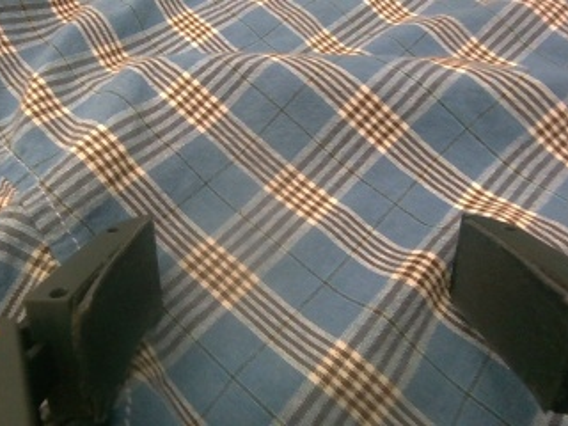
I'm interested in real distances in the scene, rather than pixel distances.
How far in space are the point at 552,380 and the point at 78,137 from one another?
0.430 ft

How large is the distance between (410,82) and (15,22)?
0.536 ft

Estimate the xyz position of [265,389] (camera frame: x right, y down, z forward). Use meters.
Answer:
(-0.004, 0.040, 0.087)

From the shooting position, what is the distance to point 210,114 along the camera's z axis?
0.426 feet

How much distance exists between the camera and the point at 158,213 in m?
0.11

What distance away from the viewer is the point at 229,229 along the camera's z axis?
4.38 inches

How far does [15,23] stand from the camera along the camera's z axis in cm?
15.6

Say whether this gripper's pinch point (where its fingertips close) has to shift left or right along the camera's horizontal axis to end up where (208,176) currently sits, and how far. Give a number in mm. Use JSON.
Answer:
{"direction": "left", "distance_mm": 29}

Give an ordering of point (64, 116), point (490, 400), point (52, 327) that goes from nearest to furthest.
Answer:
point (52, 327) < point (490, 400) < point (64, 116)

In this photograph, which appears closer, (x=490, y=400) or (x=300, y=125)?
(x=490, y=400)

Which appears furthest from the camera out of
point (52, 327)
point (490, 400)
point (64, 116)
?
point (64, 116)

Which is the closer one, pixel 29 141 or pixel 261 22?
pixel 29 141

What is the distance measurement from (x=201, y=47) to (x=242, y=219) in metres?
0.09

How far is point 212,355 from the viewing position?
9.1 cm

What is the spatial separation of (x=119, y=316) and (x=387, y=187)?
8.9cm

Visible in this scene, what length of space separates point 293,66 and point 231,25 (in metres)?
0.05

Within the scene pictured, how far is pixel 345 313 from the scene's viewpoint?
3.77 inches

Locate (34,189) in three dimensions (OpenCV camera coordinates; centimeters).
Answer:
(-7.0, -0.7, 10.4)

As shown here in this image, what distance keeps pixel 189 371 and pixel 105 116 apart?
0.08 m

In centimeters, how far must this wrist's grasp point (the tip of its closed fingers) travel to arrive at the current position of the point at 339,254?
1.3

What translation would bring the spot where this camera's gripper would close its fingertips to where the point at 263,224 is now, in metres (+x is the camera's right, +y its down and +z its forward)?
(-0.011, -0.004, 0.000)

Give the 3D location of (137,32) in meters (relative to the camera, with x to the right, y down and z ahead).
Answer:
(-0.063, -0.078, 0.163)

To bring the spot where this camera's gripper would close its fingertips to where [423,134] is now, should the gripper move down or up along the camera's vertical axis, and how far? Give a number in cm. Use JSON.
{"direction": "up", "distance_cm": 3.5}

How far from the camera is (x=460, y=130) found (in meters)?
0.14

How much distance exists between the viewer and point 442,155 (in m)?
0.13

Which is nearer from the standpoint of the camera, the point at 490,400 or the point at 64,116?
the point at 490,400

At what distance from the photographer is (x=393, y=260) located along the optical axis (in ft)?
0.34
